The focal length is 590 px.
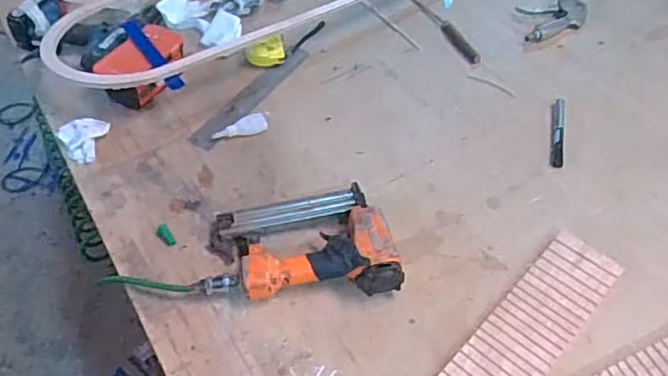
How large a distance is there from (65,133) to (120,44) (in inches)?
7.14

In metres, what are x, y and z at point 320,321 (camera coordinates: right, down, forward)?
(-0.016, 0.164, 0.727)

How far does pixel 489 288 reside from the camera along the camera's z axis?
0.752 meters

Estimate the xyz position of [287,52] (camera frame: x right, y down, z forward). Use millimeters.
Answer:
(-80, -235, 1028)

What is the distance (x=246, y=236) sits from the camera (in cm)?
77.9

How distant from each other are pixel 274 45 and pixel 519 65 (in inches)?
16.65

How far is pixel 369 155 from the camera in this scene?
0.889 metres

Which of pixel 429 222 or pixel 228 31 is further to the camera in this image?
pixel 228 31

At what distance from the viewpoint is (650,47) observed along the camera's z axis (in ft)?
3.450

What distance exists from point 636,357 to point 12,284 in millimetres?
1556

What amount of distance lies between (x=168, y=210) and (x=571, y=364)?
0.554 m

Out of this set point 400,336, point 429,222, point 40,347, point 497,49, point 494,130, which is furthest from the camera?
point 40,347

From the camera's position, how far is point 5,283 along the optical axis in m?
1.634

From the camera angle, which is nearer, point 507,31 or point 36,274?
point 507,31

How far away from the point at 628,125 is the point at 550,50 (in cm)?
20.9

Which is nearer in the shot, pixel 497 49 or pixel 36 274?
pixel 497 49

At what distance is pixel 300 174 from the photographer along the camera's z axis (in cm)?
87.2

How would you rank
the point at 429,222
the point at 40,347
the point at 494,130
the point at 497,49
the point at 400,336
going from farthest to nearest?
the point at 40,347
the point at 497,49
the point at 494,130
the point at 429,222
the point at 400,336

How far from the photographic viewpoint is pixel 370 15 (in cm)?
111.0

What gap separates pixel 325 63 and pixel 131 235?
0.440 meters

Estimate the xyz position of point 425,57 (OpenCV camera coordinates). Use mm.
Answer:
(161, -229, 1040)

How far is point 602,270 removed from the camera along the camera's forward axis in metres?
0.751

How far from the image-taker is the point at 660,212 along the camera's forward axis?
823mm
